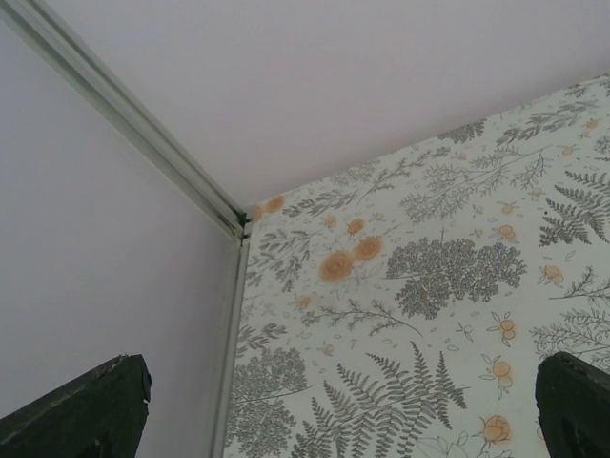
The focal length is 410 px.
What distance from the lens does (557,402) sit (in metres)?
0.081

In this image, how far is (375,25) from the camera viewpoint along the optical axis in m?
0.415

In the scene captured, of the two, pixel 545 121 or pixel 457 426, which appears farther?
pixel 545 121

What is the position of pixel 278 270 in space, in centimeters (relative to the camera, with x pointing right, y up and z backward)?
(-3.0, -4.9, -49.4)

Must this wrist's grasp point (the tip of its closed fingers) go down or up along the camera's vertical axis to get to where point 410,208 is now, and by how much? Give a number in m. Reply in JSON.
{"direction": "up", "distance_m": 0.057}

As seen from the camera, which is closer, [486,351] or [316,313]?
[486,351]

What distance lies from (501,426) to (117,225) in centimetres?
39.0

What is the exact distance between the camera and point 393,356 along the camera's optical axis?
14.20 inches

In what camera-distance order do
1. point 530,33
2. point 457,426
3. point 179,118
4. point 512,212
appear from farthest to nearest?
point 179,118, point 530,33, point 512,212, point 457,426

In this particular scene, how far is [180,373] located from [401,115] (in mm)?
384

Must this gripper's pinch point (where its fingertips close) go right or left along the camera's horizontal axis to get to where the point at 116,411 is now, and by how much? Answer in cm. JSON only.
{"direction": "left", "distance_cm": 4.6}

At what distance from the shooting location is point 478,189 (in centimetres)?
42.1

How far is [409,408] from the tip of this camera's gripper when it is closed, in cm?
26.8

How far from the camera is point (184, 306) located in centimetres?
47.8

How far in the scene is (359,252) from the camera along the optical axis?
0.449m

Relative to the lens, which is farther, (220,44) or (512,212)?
(220,44)

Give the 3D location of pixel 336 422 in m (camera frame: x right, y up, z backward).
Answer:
(0.028, -0.165, -0.350)

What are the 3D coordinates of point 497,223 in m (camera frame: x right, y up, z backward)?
(0.186, 0.005, -0.386)

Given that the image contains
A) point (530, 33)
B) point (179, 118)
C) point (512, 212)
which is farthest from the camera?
point (179, 118)

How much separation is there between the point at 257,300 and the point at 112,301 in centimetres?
15.1

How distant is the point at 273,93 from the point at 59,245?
26.6 centimetres

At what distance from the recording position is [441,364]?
1.099 feet

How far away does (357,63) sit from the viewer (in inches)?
17.59

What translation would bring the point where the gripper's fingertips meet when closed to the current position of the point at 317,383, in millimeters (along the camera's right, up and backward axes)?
(4, -108, -286)

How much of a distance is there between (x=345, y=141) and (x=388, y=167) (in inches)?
2.54

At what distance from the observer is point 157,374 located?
41.8 cm

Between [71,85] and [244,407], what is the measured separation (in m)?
0.367
